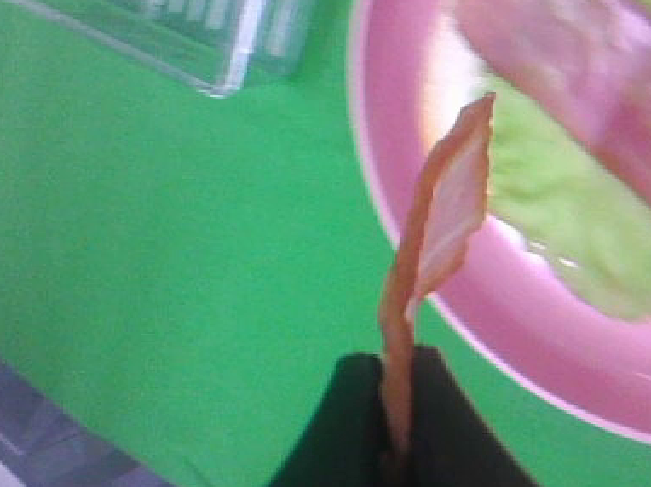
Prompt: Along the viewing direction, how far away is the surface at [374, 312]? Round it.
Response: About 34 cm

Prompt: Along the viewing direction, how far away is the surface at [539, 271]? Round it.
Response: About 28 cm

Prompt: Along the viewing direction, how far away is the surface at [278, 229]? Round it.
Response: About 36 cm

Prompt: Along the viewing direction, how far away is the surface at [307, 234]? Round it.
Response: About 35 cm

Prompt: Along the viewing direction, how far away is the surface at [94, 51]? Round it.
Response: About 40 cm

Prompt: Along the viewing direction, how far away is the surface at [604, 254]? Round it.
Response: About 26 cm

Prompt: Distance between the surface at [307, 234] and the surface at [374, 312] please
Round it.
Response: About 4 cm

